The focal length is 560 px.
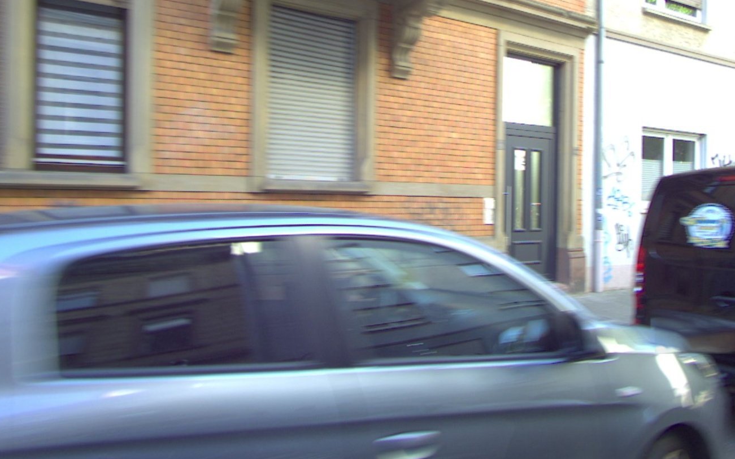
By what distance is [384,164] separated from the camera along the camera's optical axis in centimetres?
669

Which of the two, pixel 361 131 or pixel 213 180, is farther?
pixel 361 131

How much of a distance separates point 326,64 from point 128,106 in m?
2.24

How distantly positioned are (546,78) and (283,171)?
175 inches

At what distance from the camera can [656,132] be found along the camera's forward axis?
937 cm

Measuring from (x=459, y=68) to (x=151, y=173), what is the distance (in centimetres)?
402

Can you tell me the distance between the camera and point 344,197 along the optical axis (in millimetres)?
6460

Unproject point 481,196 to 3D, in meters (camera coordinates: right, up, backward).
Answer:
(1.55, 0.43, -7.49)

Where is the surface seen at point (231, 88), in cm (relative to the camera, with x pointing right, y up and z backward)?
(-141, 141, -577)

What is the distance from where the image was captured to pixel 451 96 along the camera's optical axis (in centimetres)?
707

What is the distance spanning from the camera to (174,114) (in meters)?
5.55

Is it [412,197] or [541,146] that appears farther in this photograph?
[541,146]

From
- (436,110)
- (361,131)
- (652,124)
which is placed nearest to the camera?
(361,131)

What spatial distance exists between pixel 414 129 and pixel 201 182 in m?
2.64

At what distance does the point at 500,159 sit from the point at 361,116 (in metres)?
2.32

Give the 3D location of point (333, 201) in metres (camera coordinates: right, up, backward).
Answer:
(-0.38, 0.32, -6.40)

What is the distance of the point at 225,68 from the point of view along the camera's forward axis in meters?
5.68

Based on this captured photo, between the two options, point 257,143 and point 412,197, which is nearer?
point 257,143

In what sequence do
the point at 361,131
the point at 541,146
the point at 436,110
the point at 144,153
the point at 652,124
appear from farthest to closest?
the point at 652,124 > the point at 541,146 > the point at 436,110 > the point at 361,131 > the point at 144,153

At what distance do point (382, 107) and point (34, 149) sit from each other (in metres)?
3.62

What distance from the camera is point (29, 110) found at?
520cm

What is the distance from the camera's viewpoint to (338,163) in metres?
6.58

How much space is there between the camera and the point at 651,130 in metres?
9.30
